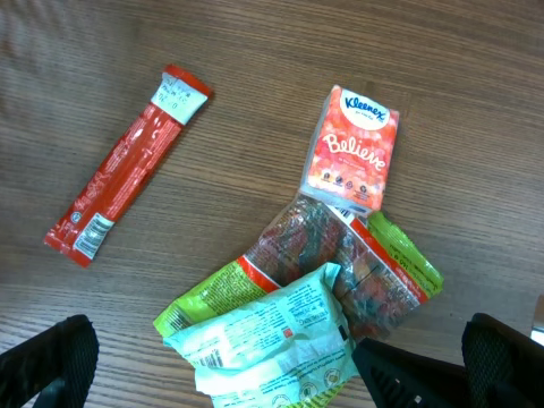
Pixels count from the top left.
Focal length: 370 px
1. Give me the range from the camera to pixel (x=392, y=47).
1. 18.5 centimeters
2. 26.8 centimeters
2
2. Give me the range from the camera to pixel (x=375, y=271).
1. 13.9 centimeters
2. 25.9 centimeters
2
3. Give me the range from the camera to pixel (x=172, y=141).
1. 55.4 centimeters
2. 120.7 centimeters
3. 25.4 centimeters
3
